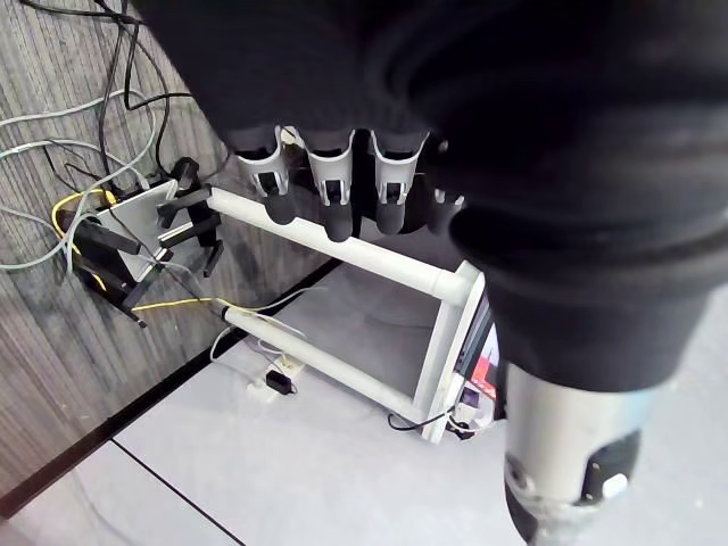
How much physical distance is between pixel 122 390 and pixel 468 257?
981 mm

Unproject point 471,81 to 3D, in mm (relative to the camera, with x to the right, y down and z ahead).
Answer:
(18, -39, 65)

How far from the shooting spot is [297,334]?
1.00 metres

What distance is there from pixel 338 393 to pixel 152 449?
0.44 m

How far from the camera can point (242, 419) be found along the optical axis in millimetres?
841

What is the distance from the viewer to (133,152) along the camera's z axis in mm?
655

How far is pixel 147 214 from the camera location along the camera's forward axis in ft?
2.23

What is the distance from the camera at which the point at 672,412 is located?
3.186ft

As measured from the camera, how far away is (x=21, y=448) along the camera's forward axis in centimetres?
64.1

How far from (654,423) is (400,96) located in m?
1.21

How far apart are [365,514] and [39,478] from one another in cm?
66.3

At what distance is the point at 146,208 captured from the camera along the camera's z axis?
2.221 feet

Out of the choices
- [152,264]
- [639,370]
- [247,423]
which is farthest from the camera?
[247,423]

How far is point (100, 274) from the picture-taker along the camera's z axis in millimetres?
621

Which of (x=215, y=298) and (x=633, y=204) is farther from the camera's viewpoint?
(x=215, y=298)

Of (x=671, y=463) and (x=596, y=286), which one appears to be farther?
(x=671, y=463)

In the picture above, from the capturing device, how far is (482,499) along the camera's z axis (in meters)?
0.76

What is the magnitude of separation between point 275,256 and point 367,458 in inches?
26.99

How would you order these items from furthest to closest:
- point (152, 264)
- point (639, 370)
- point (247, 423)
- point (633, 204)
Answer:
point (247, 423) > point (152, 264) > point (639, 370) > point (633, 204)

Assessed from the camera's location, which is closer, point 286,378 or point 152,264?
point 152,264

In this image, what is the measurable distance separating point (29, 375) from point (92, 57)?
568 mm

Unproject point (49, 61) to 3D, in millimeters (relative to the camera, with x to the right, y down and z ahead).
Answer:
(-490, -335, 500)

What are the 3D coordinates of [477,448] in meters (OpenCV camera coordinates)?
(0.254, 0.409, 0.857)
